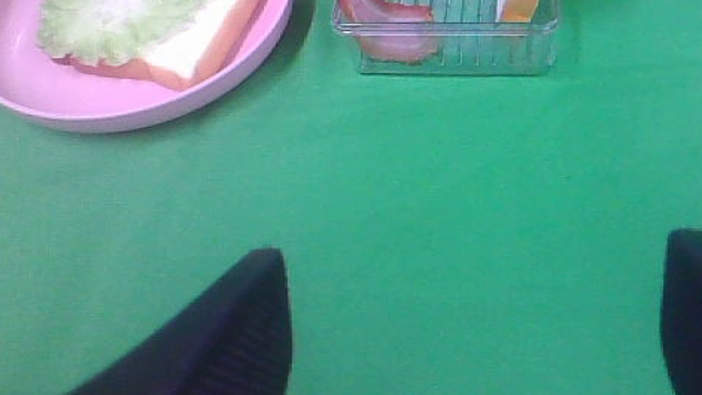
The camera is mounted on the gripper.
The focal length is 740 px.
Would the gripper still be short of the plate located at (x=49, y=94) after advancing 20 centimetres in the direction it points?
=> Yep
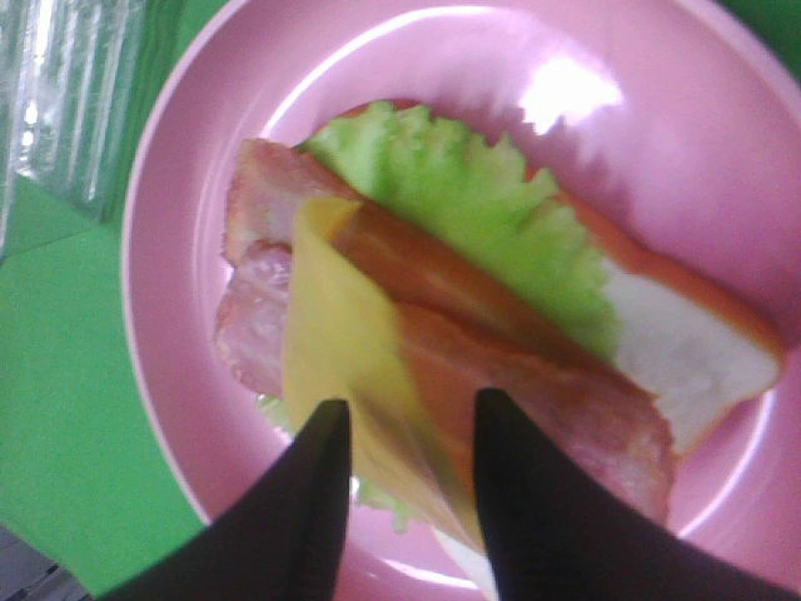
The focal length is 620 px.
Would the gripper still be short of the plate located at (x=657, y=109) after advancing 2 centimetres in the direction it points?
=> Yep
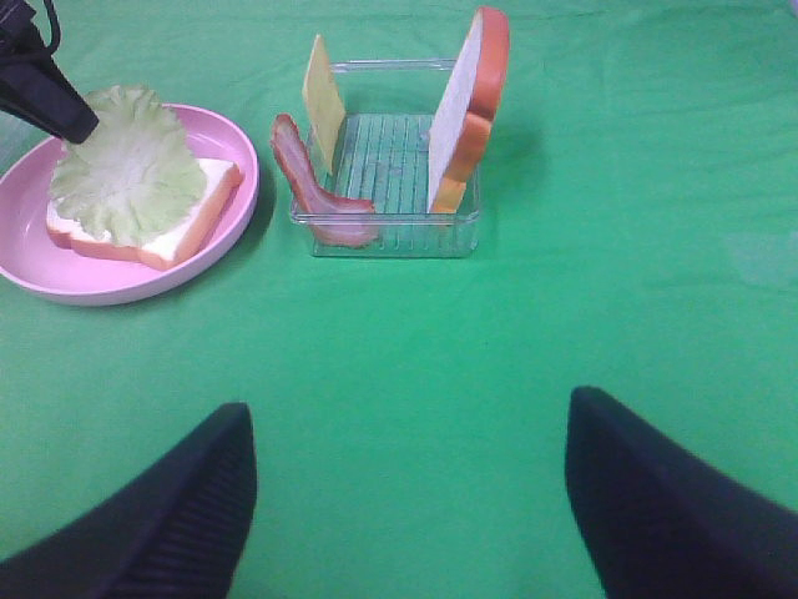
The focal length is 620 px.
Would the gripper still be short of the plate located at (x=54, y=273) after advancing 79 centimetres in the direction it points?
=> Nope
